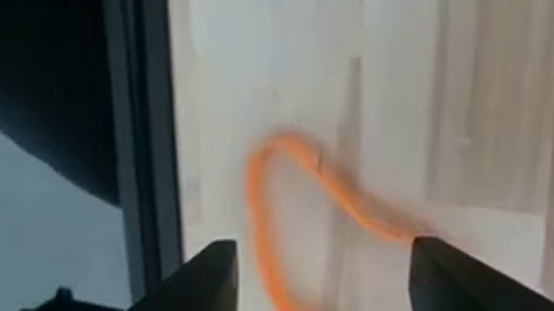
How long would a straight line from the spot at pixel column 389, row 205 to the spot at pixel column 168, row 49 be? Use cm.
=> 7.3 centimetres.
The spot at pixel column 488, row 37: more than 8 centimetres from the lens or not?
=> Yes.
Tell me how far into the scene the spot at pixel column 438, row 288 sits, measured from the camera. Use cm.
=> 9.0 centimetres.
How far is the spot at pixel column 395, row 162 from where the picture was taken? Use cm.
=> 15.5 centimetres.
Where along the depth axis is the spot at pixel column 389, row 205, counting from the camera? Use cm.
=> 15.8 centimetres.
